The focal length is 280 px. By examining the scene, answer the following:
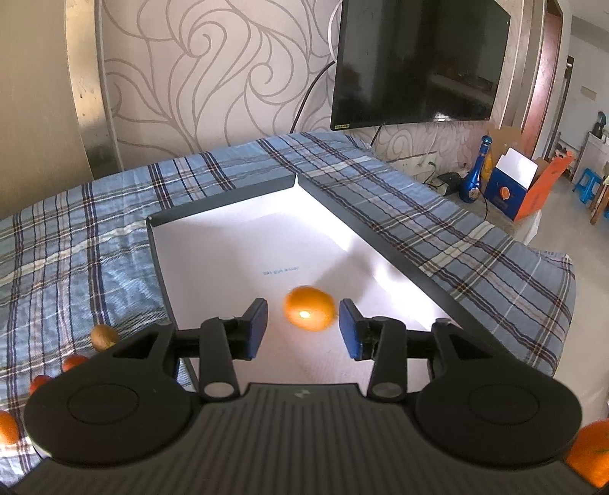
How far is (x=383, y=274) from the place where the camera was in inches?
9.30

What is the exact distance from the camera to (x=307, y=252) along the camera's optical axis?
273 millimetres

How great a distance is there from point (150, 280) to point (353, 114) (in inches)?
21.93

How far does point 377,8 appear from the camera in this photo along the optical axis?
44.9 cm

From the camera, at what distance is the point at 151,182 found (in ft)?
1.16

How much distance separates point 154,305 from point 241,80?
1.561 ft

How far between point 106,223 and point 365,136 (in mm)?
698

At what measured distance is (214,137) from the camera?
54.9 cm

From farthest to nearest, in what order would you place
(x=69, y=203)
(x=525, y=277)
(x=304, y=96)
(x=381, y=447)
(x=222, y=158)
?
(x=304, y=96)
(x=222, y=158)
(x=69, y=203)
(x=525, y=277)
(x=381, y=447)

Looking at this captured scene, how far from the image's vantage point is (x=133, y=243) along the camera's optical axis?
0.27m

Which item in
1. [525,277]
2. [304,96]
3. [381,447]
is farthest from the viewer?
[304,96]

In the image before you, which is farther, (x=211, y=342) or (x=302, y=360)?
(x=302, y=360)

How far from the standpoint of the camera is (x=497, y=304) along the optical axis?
22.6 cm

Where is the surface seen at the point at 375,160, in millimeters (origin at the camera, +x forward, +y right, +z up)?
(445, 118, 128)

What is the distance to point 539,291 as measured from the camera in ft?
0.76

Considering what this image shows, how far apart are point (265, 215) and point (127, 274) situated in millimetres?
160

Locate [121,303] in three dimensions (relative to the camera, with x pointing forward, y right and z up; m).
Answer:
(0.212, -0.163, -0.058)

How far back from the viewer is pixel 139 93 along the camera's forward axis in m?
0.41

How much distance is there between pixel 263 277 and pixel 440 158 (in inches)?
43.38

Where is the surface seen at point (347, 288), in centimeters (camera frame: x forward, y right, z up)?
(23.9, 3.7, -4.3)

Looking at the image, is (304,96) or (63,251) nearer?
(63,251)

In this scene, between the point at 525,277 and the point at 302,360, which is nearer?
the point at 302,360

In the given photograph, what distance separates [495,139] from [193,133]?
127.5 centimetres
